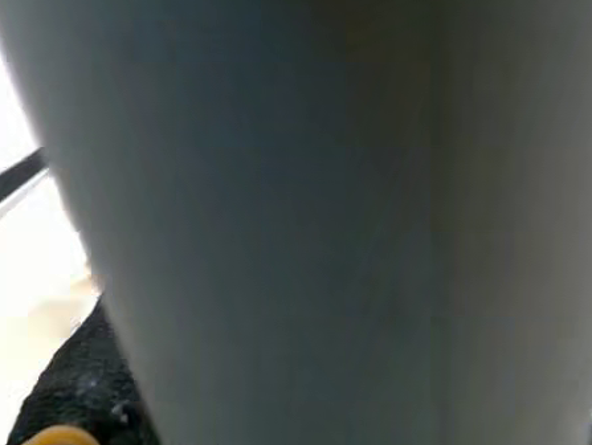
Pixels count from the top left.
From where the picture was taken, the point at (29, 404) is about 0.067 m away.
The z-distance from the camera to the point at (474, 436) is 0.063 m.
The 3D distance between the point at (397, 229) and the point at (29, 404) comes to 0.051 m.
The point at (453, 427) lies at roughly 0.062 m from the camera.
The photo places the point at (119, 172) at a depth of 0.054 m.
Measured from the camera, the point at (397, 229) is 0.052 m away.
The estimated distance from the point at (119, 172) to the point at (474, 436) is 0.049 m.
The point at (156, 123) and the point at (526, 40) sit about 0.034 m from each other.
